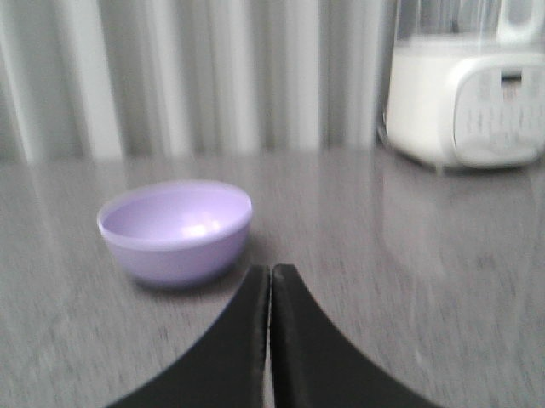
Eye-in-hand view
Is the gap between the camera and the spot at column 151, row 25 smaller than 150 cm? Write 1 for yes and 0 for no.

1

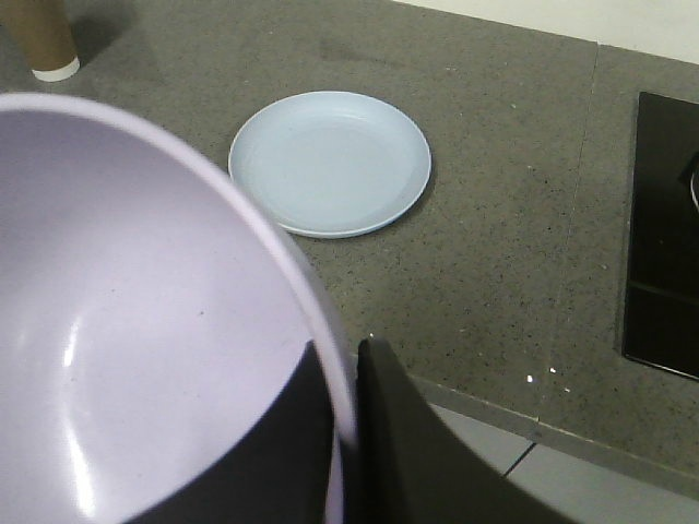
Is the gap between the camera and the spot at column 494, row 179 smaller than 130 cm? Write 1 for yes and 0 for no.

1

